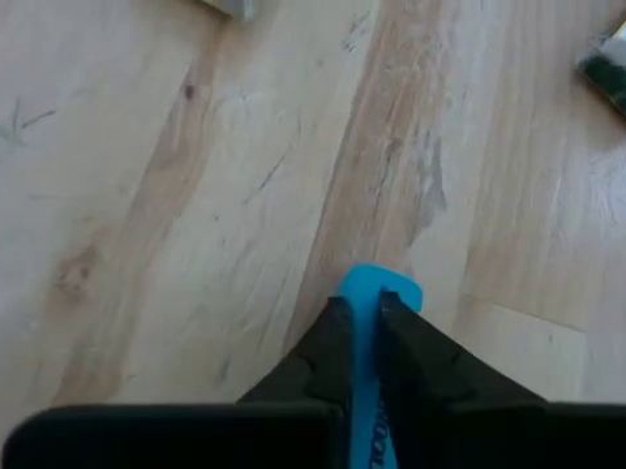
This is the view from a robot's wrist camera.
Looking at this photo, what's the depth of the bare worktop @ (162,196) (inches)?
4.0
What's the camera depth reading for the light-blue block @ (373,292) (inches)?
4.0
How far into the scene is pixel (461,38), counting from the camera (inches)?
5.0
